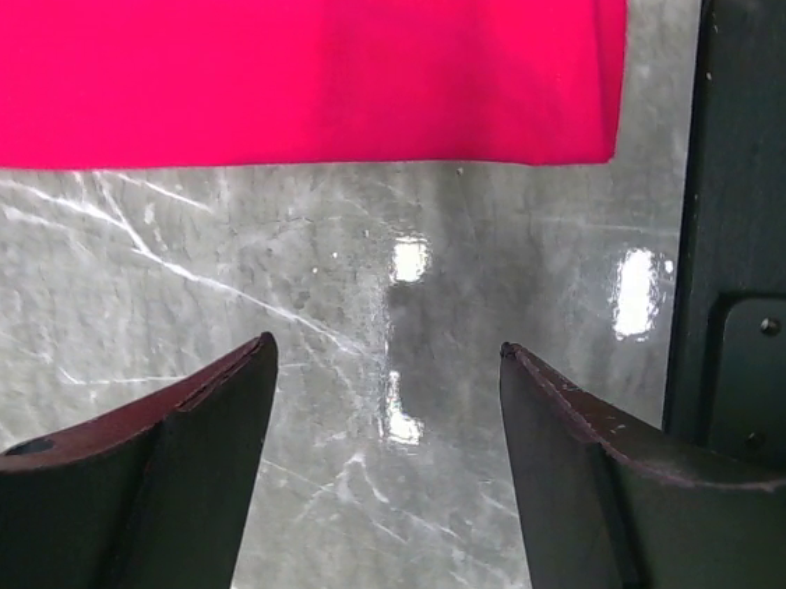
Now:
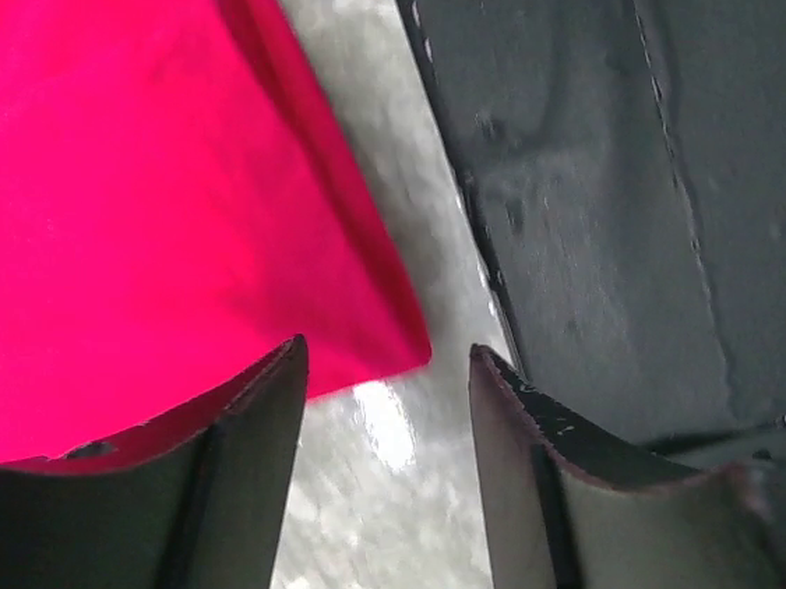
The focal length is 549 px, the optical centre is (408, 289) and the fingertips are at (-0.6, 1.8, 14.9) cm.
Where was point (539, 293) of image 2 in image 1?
[740, 105]
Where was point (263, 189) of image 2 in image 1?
out of view
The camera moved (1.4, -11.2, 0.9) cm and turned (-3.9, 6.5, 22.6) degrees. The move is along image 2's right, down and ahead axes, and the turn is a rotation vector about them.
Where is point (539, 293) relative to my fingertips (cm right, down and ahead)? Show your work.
Same point in image 1: (740, 105)
Lens distortion: small
With the camera's turn undone = (740, 105) rotated by (3.9, -6.5, -22.6) degrees = (572, -27)
Parallax in y = -27 − 293 = -320 px
Pixels from centre = -27 − 289 = -316 px
Depth = (focal length × move down − pixels from centre × move ahead) ÷ parallax = (549 × (-11.2) − (-316) × 0.9) ÷ (-320) = (-6148.8 − (-284.4)) ÷ (-320) = -5864.4 ÷ (-320) = 18.3 cm
Right of the camera = (x − centre x) × depth ÷ focal length = (539 − 408) × 18.3 ÷ 549 = 4.4 cm
Down from the camera = (y − centre y) × depth ÷ focal length = (293 − 289) × 18.3 ÷ 549 = 0.1 cm
Offset = (right, down, depth) − fingertips = (4.4, 0.1, 18.3) − (-0.6, 1.8, 14.9) = (5.0, -1.7, 3.4) cm
If I closed now, would that point be between the fingertips? no
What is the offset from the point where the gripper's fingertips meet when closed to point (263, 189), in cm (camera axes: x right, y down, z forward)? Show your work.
Same point in image 1: out of view, so can't triangulate
Depth by eye ≈ 17.4 cm
Right of the camera = (x − centre x) × depth ÷ focal length = (263 − 408) × 17.4 ÷ 549 = -4.6 cm
Down from the camera = (y − centre y) × depth ÷ focal length = (189 − 289) × 17.4 ÷ 549 = -3.2 cm
Offset = (right, down, depth) − fingertips = (-4.6, -3.2, 17.4) − (-0.6, 1.8, 14.9) = (-4.0, -5.0, 2.5) cm
If I closed now, would that point be between the fingertips? no
